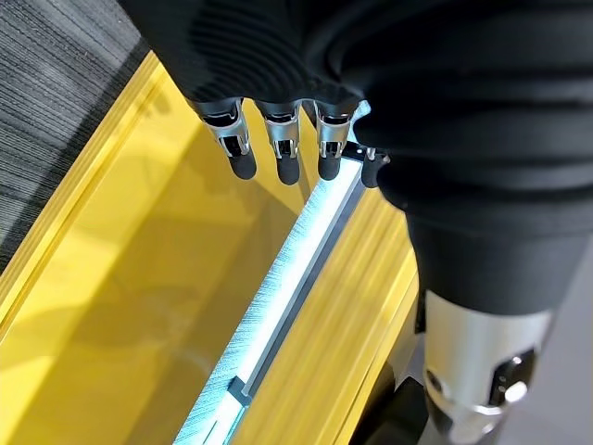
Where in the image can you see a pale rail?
(288,297)

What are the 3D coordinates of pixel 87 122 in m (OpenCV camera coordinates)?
(-0.347, -0.188, 0.469)

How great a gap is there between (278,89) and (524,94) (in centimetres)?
6.2

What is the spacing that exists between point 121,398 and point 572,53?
511 mm

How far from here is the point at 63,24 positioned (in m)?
0.420

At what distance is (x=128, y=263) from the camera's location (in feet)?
1.153

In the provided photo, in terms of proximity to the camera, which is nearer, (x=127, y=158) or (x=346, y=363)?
(x=346, y=363)

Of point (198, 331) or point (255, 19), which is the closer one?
point (255, 19)

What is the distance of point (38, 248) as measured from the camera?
0.282m

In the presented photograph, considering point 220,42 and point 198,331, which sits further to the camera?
point 198,331

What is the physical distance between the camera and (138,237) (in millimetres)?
352

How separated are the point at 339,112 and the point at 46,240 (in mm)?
316

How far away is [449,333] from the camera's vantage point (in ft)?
0.215

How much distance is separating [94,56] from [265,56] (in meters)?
0.555

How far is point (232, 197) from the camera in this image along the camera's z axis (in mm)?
437

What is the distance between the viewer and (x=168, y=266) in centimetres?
39.1

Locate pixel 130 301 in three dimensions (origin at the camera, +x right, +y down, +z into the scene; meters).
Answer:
(-0.217, 0.079, 0.366)

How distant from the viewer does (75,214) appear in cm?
29.8
